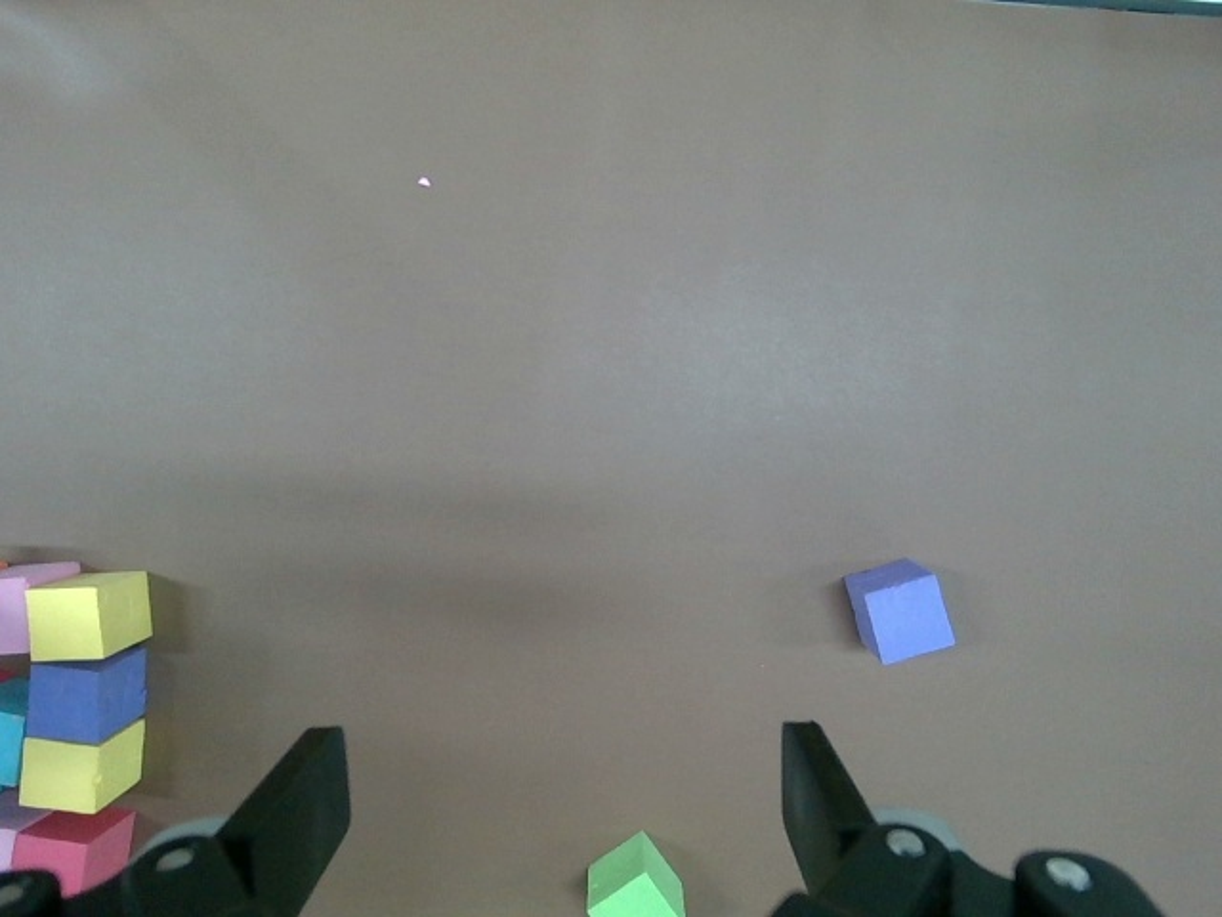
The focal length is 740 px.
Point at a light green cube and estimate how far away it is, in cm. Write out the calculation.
Pixel: (634, 883)
Edge pixels: (589, 874), (674, 874)
Span in pixels = 674 - 589 = 85 px
Real span ≈ 7.5 cm
Depth = focal length * real span / span in pixels = 740 * 7.5 / 85 = 65.3 cm
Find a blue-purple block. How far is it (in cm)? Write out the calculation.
Pixel: (902, 616)
Edge pixels: (886, 563), (912, 655)
Span in pixels = sqrt((912 - 886)^2 + (655 - 563)^2) = 96 px
Real span ≈ 7.7 cm
Depth = focal length * real span / span in pixels = 740 * 7.7 / 96 = 59.4 cm
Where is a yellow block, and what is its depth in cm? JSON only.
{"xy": [90, 616], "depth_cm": 58.6}
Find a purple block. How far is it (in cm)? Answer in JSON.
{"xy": [20, 577], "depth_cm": 59.6}
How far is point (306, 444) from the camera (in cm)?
63.8
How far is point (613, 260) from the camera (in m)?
0.62
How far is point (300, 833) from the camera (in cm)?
12.5
